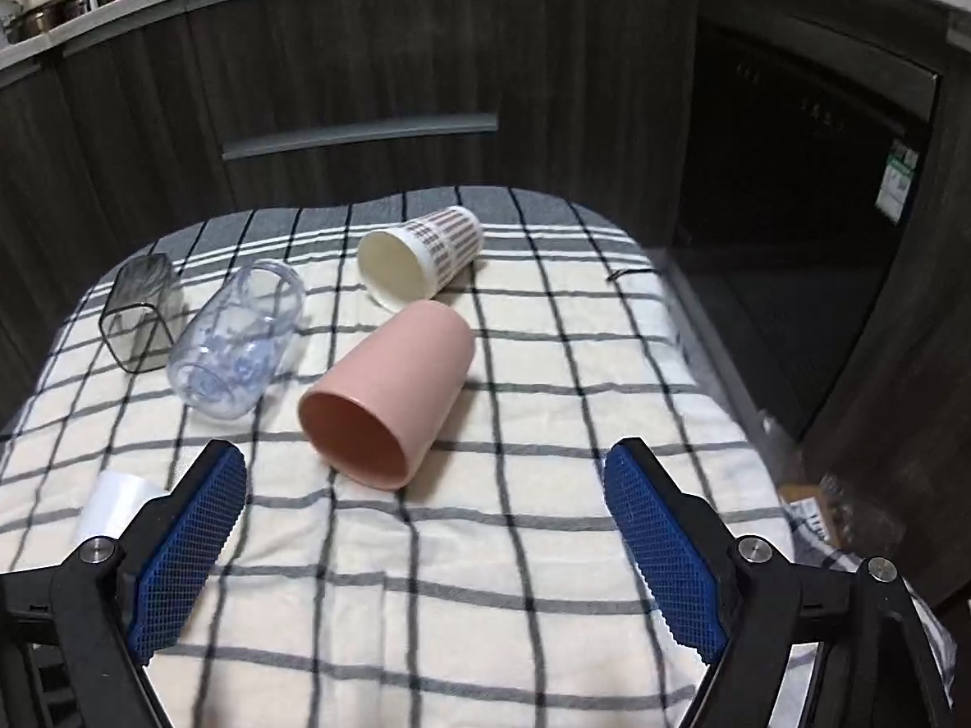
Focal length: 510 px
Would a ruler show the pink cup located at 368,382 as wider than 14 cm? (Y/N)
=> N
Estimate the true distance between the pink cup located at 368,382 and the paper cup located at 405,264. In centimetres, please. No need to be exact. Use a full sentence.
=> The paper cup located at 405,264 lies at a distance from the pink cup located at 368,382 of about 15 cm.
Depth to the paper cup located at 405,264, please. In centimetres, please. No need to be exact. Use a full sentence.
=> Looking through the camera, the paper cup located at 405,264 is about 39 cm away.
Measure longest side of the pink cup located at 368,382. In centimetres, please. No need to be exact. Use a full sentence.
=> In the real world, the longest dimension of the pink cup located at 368,382 is about 12 cm.
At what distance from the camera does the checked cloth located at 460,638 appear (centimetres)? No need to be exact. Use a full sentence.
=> From the look of it, the checked cloth located at 460,638 is 21 cm from the camera.
